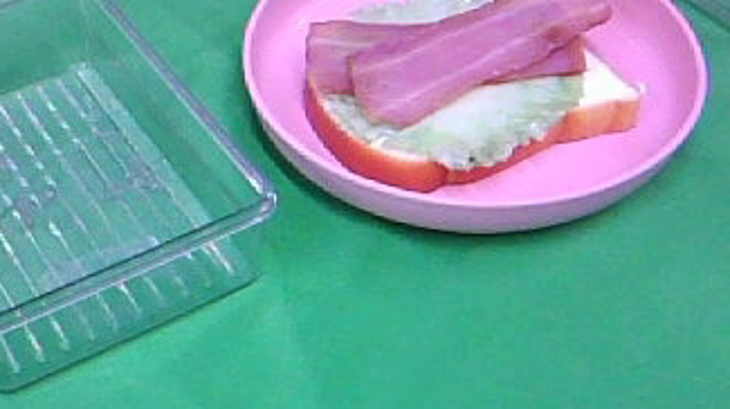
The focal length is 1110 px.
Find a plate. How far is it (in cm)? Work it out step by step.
Pixel: (569, 183)
Edges: (245, 76), (706, 76)
Span in pixels = 706 - 245 = 461 px
True span ≈ 20.8 cm
Distance = focal length · true span / span in pixels = 1110 · 20.8 / 461 = 50.1 cm
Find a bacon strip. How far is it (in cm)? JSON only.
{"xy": [409, 73], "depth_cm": 50.5}
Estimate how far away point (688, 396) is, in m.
0.43
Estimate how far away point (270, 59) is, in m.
0.54
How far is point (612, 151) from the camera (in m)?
0.51
